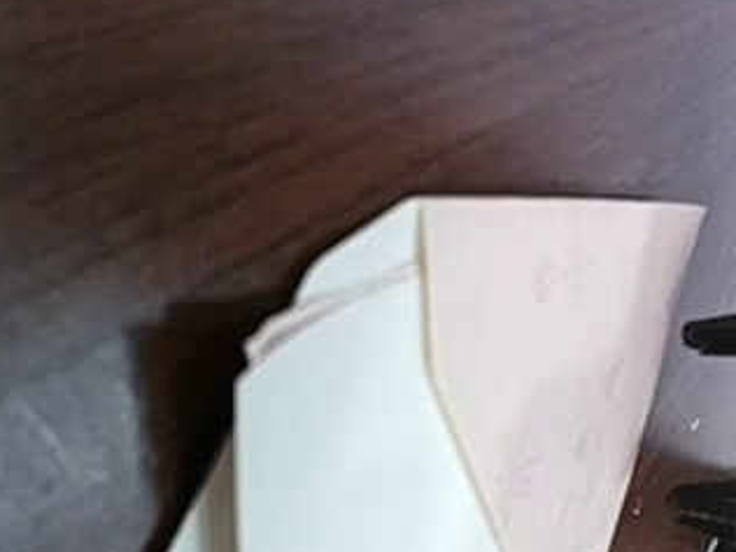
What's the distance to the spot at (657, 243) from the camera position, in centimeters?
Roughly 16.1 cm.
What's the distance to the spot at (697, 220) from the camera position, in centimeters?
Roughly 19.0 cm.
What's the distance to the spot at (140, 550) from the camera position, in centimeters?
Roughly 6.2 cm.
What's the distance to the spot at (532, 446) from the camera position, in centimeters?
Roughly 12.9 cm.
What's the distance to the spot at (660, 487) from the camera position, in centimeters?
Roughly 23.5 cm.
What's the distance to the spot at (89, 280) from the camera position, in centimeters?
Roughly 5.3 cm.
